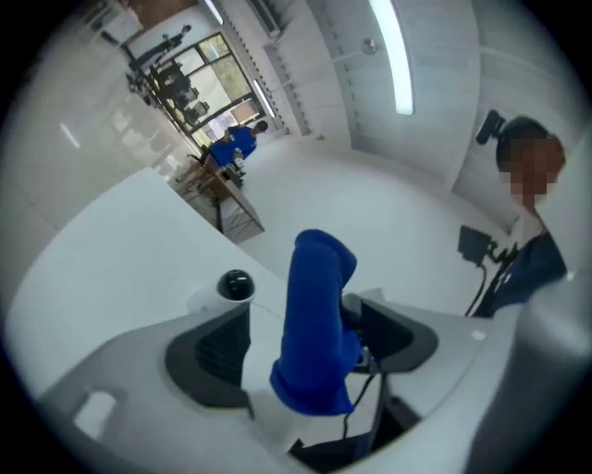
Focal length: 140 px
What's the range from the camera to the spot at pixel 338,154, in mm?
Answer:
approx. 2218 mm
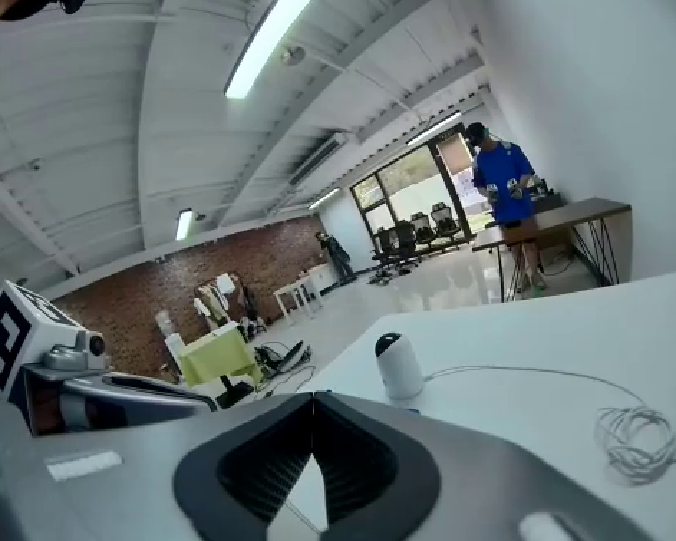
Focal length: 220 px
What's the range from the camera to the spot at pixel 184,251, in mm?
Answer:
approx. 4020 mm
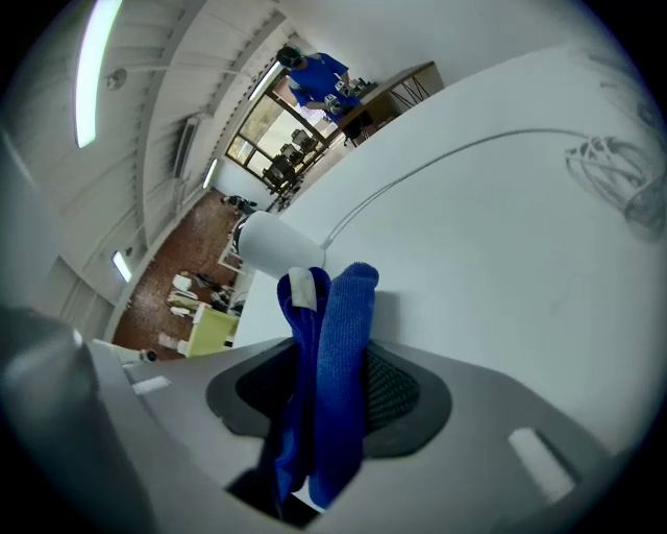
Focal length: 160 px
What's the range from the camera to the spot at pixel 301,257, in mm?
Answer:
approx. 196 mm
